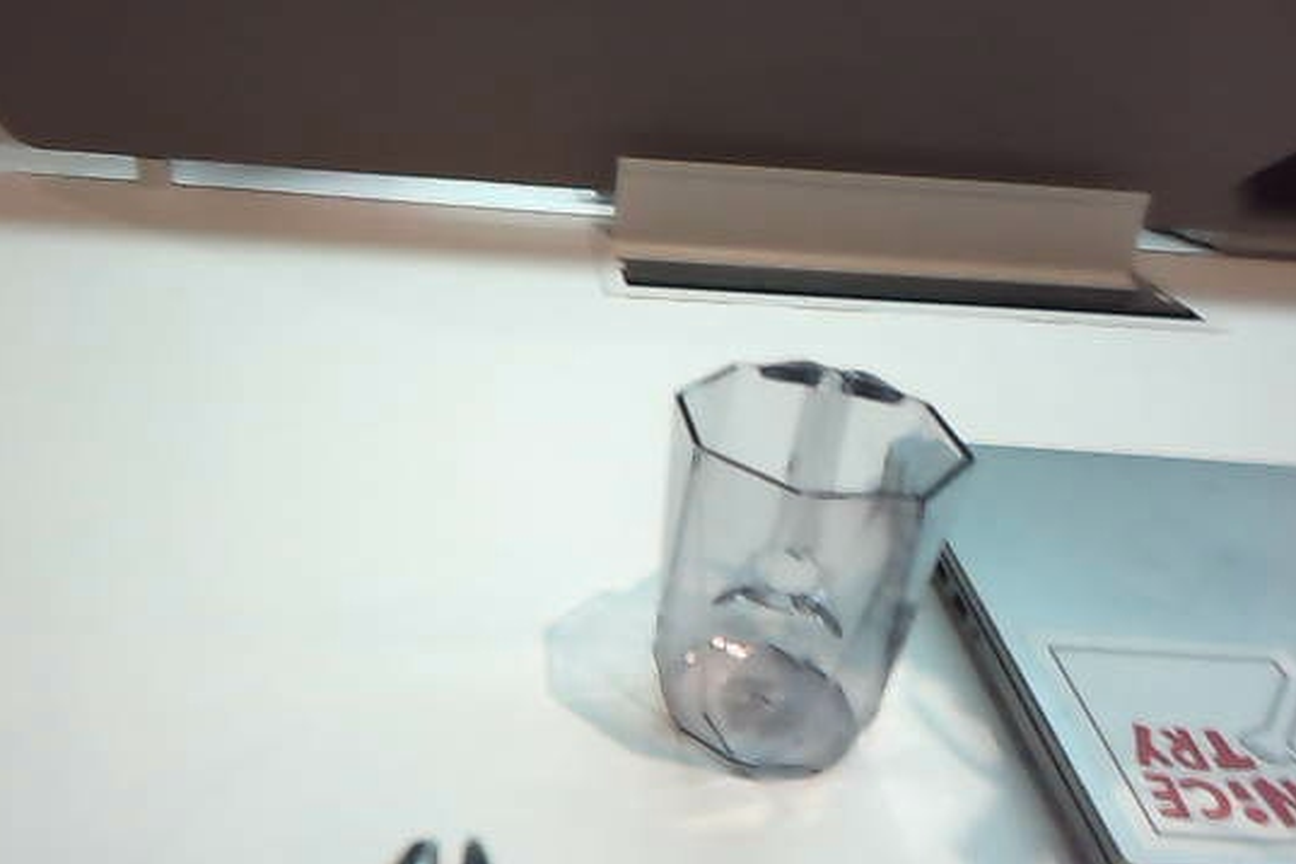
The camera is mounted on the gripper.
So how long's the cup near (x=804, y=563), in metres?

It comes to about 0.123 metres.

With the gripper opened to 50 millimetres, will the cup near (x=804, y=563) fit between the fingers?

Nope.

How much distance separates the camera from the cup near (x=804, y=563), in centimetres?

About 28.7 centimetres from the camera.

